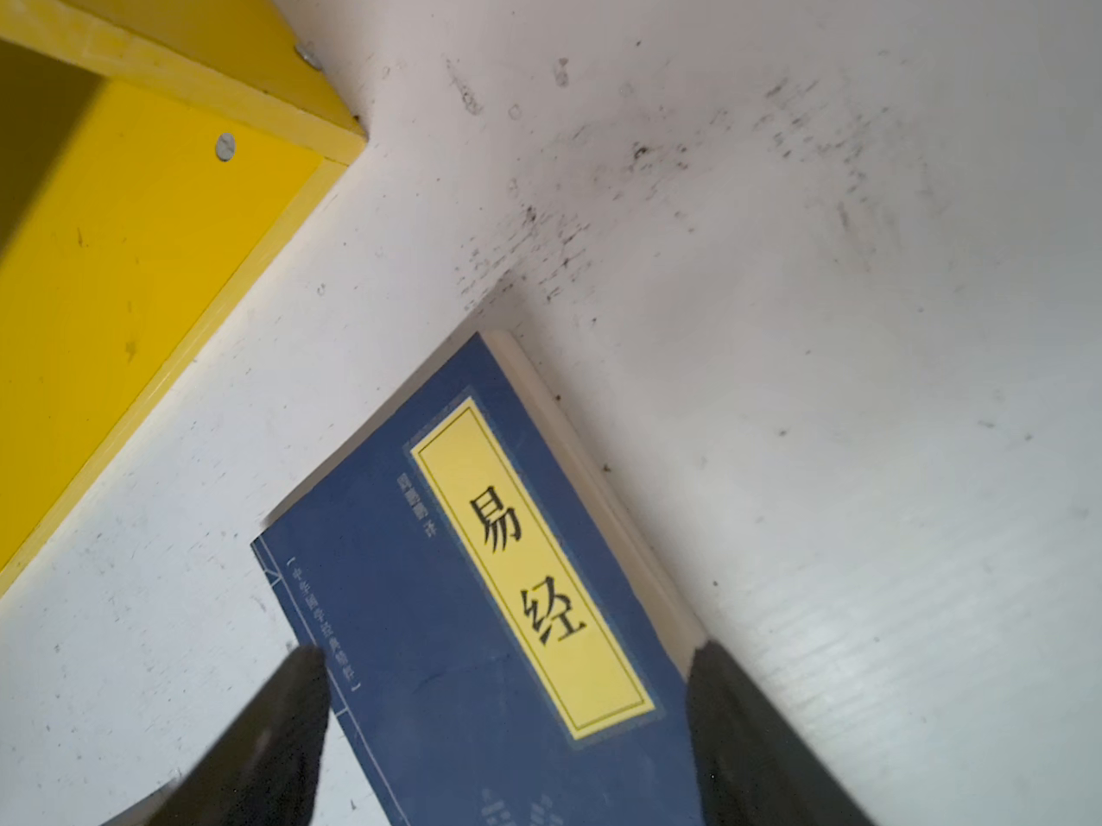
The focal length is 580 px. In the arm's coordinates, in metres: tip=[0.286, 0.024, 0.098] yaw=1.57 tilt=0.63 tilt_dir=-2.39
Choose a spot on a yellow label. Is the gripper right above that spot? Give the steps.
Yellow label: pixel (544, 602)
Where the gripper would land: (613, 539)
Error right in the picture ~ -0.021 m
Error up in the picture ~ -0.020 m
Picture right, in the arm's axes = (cos(yaw), sin(yaw)) = (cos(1.57), sin(1.57)) = (0.001, 1.000)
Picture up, in the arm's axes = (-sin(yaw), cos(yaw)) = (-1.000, 0.001)
Move = error right * picture right + error up * picture up = -0.021 * (0.001, 1.000) + (-0.020) * (-1.000, 0.001) = (0.020, -0.021) m
Target = tip + move = (0.286, 0.024) + (0.020, -0.021) = (0.306, 0.003) m
Length of the move = sqrt(0.020**2 + (-0.021)**2) = 0.029 m
Lined up (within 0.02 m)? 0.029 >= 0.02, so no
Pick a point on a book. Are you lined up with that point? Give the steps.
Book: pixel (470, 576)
Where the gripper would land: (613, 539)
Error right in the picture ~ -0.046 m
Error up in the picture ~ -0.018 m
Picture right, in the arm's axes = (cos(yaw), sin(yaw)) = (cos(1.57), sin(1.57)) = (0.001, 1.000)
Picture up, in the arm's axes = (-sin(yaw), cos(yaw)) = (-1.000, 0.001)
Move = error right * picture right + error up * picture up = -0.046 * (0.001, 1.000) + (-0.018) * (-1.000, 0.001) = (0.018, -0.046) m
Target = tip + move = (0.286, 0.024) + (0.018, -0.046) = (0.304, -0.022) m
Length of the move = sqrt(0.018**2 + (-0.046)**2) = 0.049 m
Lined up (within 0.02 m)? 0.049 >= 0.02, so no
